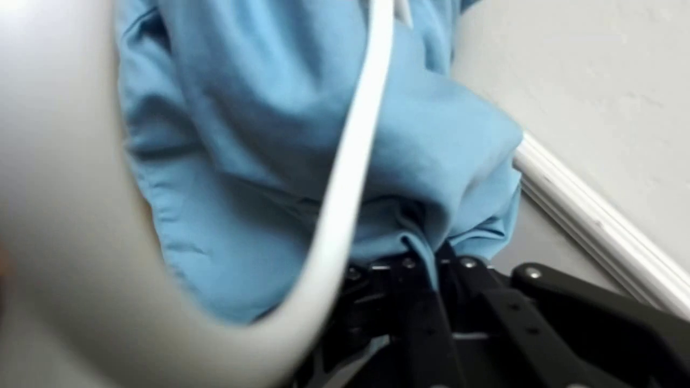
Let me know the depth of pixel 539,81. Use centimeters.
26.3

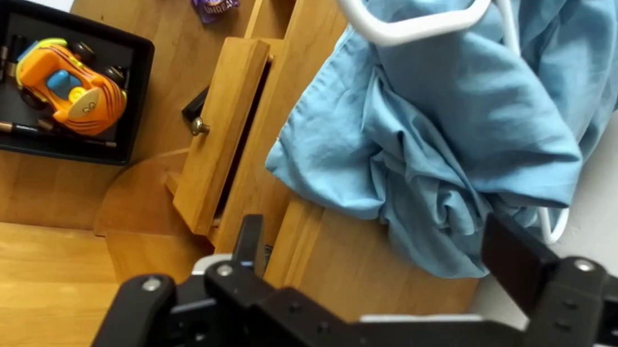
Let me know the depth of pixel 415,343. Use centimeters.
8.9

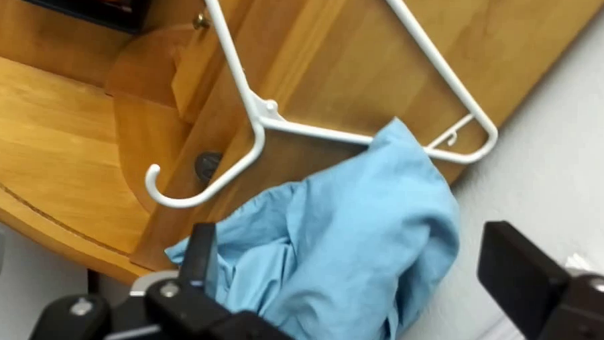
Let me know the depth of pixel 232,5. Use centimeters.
50.7

